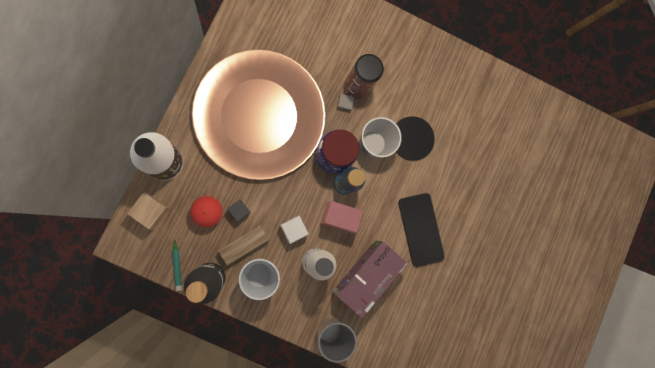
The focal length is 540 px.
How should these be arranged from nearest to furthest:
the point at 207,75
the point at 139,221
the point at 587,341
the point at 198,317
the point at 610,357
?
the point at 139,221
the point at 207,75
the point at 587,341
the point at 610,357
the point at 198,317

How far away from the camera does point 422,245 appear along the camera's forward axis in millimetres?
1082

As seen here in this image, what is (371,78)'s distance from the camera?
967 millimetres

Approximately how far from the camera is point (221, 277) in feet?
3.114

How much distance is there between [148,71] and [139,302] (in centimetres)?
82.3

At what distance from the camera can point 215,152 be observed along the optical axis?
40.77 inches

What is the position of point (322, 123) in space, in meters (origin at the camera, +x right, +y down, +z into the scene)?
(-0.009, -0.120, 1.064)

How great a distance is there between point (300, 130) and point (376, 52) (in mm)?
231

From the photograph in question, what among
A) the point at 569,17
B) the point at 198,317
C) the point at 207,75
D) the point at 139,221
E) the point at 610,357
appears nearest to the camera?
the point at 139,221

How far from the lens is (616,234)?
1148 mm

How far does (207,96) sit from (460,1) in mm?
1435

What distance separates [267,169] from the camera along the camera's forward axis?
1.048 m

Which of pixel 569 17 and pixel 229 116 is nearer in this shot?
pixel 229 116

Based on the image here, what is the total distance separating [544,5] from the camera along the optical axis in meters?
2.178

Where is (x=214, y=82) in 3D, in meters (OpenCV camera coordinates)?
(-0.220, -0.198, 1.049)

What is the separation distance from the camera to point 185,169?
104.3 centimetres

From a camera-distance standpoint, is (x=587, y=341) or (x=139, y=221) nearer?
(x=139, y=221)

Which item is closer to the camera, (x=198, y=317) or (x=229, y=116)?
(x=229, y=116)

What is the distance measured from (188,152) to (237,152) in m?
0.094

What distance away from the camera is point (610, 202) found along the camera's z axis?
45.36 inches

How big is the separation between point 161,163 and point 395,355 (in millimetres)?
581

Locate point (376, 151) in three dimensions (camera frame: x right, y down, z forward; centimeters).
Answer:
(9.8, -6.6, 109.0)

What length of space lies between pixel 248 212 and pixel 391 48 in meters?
0.449
